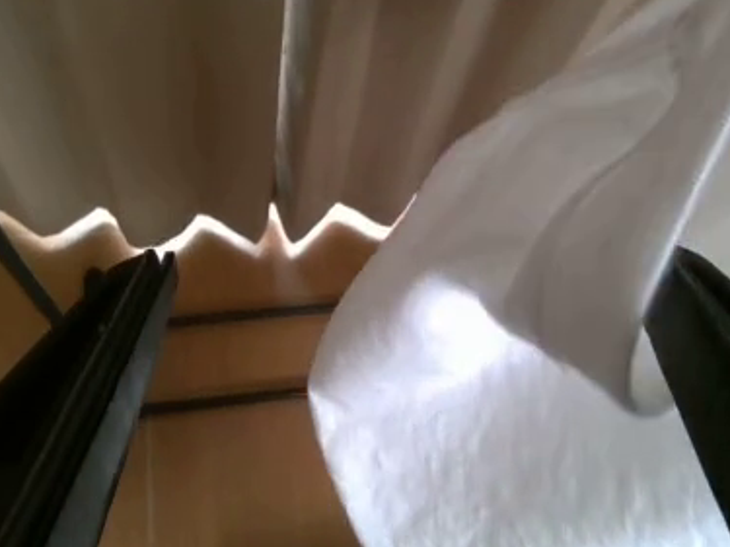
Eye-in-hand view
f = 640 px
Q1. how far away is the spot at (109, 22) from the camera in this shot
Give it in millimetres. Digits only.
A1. 796

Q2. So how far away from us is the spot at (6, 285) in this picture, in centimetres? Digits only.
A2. 123.3

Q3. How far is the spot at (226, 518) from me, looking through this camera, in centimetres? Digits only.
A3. 109.9

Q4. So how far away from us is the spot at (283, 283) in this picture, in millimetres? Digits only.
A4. 1322

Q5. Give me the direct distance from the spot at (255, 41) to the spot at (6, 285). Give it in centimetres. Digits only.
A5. 74.8

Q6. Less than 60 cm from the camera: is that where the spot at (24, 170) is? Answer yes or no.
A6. No.

